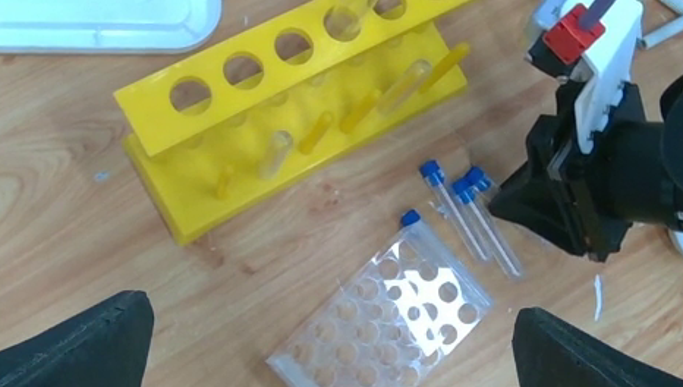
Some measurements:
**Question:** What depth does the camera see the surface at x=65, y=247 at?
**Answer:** approximately 38.9 cm

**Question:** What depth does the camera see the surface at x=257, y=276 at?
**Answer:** approximately 41.4 cm

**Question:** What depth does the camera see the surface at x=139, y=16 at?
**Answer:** approximately 41.9 cm

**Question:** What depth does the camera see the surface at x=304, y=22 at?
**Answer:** approximately 35.7 cm

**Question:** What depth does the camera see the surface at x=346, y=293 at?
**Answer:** approximately 42.0 cm

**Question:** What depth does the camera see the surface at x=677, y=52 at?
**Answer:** approximately 53.2 cm

